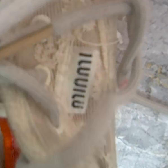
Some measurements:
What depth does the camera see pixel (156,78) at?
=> 13.4 centimetres
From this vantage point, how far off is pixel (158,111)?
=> 14.2 centimetres
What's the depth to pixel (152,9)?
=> 11.9 centimetres
